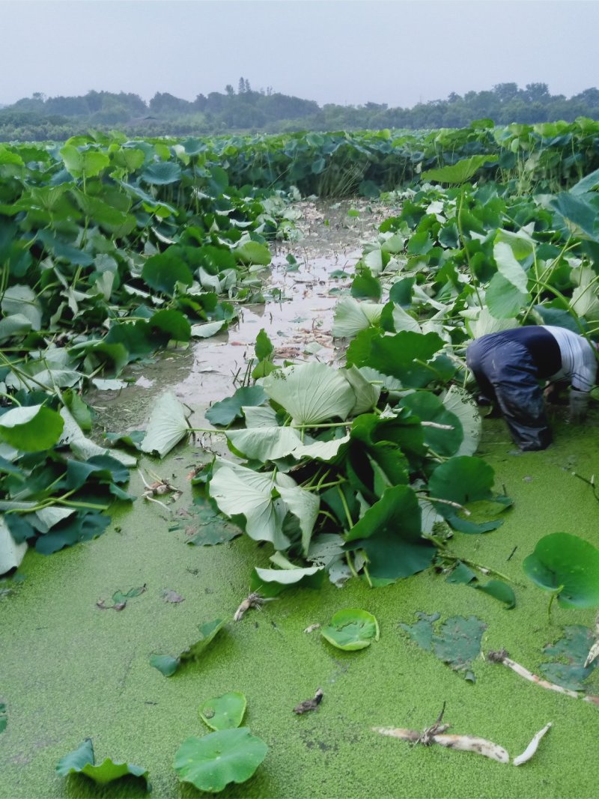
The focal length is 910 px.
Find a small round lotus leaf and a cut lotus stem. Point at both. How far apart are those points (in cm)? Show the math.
Small round lotus leaf: at (219, 758), depth ≈ 310.9 cm
Cut lotus stem: at (450, 741), depth ≈ 320.0 cm
Difference across the image ≈ 80.5 cm
Depth difference = 320.0 − 310.9 = 9.1 cm
Distance = √(difference across the image² + depth difference²) = √(80.5² + 9.1²) = 81.0 cm
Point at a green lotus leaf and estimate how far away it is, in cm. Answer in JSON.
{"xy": [311, 392], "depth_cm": 453.5}
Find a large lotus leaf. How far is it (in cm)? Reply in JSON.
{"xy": [392, 535], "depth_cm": 401.8}
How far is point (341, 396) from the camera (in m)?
4.537
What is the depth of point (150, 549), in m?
4.262
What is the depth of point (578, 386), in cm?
491.9
